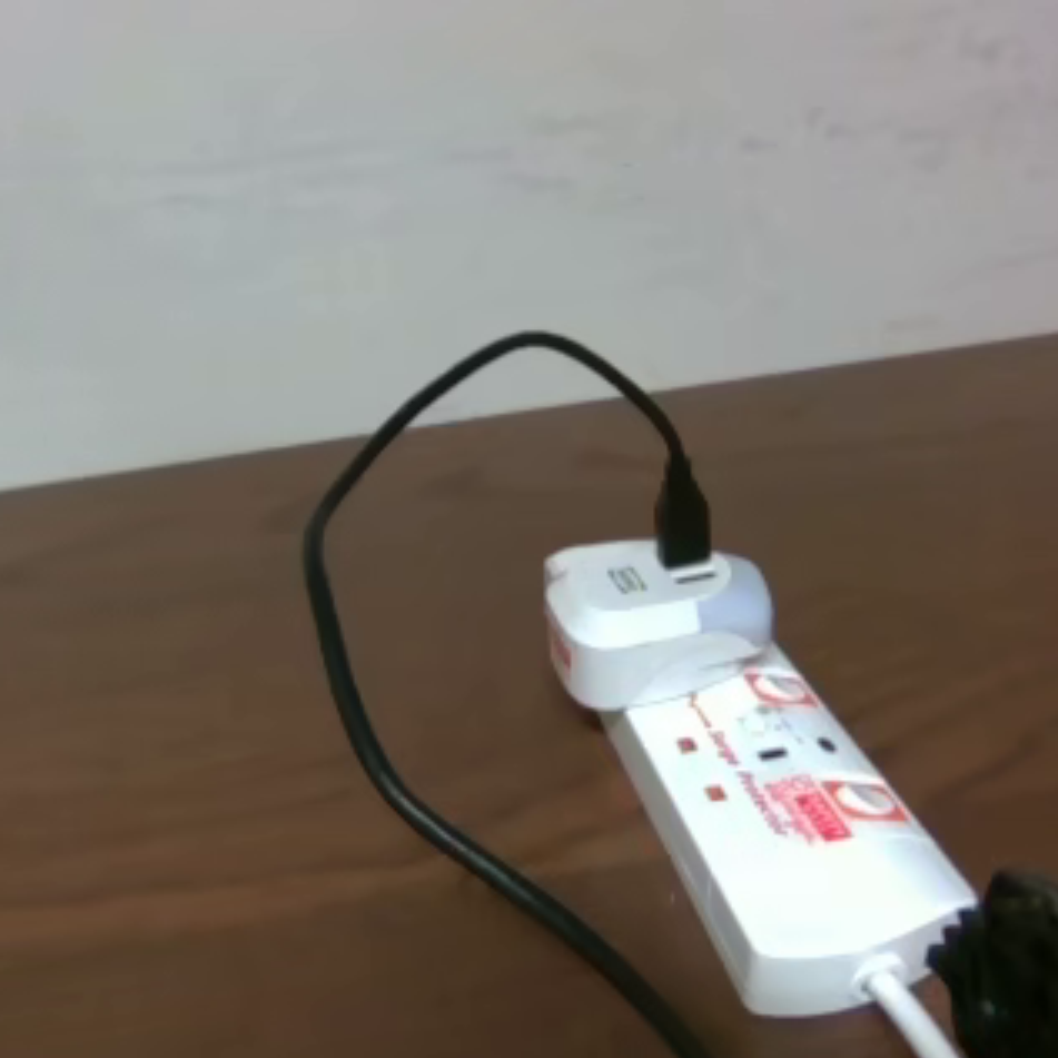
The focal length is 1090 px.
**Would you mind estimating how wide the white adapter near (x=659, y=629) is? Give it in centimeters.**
4.9 cm

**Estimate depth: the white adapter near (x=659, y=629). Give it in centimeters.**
33.8 cm

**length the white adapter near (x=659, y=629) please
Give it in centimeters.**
7.0 cm

